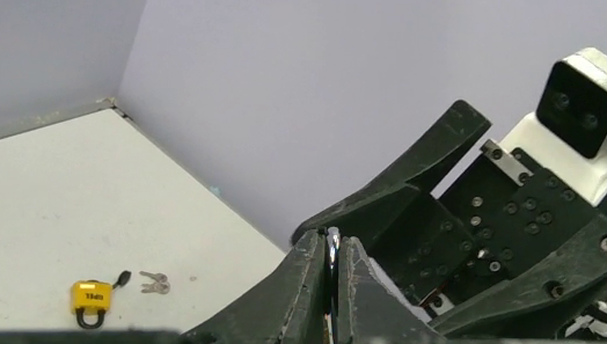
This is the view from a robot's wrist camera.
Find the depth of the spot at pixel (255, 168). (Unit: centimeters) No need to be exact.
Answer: 98 cm
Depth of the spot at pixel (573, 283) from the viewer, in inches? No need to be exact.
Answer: 8 in
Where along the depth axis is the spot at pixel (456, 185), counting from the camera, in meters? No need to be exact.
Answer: 0.27 m
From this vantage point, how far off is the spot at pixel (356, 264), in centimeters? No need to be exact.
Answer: 11 cm
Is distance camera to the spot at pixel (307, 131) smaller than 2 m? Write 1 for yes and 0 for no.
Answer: 1
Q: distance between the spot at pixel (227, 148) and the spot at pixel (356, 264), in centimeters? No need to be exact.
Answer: 90 cm
